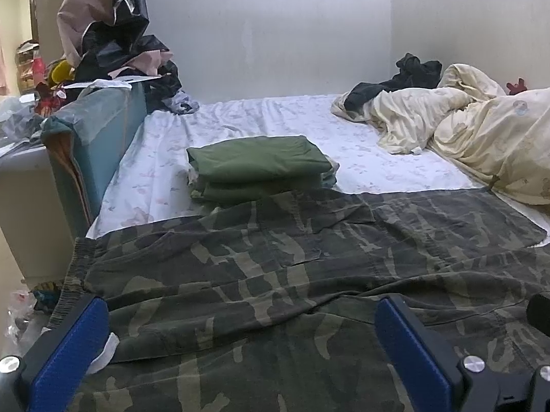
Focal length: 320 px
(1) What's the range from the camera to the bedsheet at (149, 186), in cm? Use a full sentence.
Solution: The camera is separated from the bedsheet at (149, 186) by 65 centimeters.
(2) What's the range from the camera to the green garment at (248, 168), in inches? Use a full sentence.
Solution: The green garment at (248, 168) has a depth from the camera of 22 inches.
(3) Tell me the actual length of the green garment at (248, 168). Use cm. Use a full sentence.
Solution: The longest visible dimension of the green garment at (248, 168) is 25 centimeters.
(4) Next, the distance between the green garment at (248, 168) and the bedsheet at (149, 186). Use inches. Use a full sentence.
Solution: The segment joining the green garment at (248, 168) and the bedsheet at (149, 186) has a length of 9 inches.
